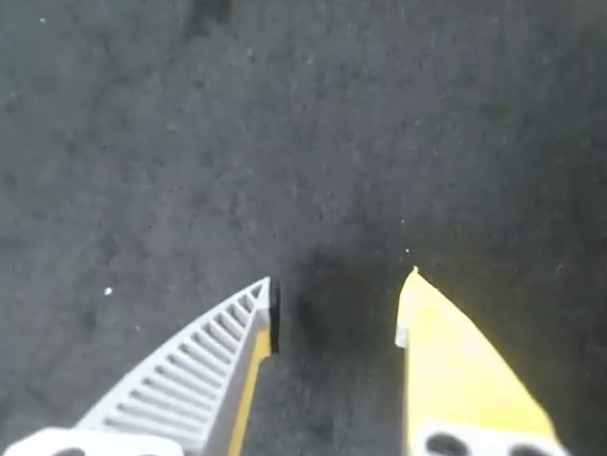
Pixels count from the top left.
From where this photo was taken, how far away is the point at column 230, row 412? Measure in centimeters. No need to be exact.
About 9 centimeters
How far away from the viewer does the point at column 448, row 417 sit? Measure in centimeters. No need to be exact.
About 8 centimeters
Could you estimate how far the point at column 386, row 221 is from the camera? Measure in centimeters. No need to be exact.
About 13 centimeters
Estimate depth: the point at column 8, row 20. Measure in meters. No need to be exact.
About 0.14 meters
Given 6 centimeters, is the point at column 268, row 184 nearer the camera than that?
Nope
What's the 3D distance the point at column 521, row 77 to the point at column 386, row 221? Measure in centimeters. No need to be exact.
About 5 centimeters
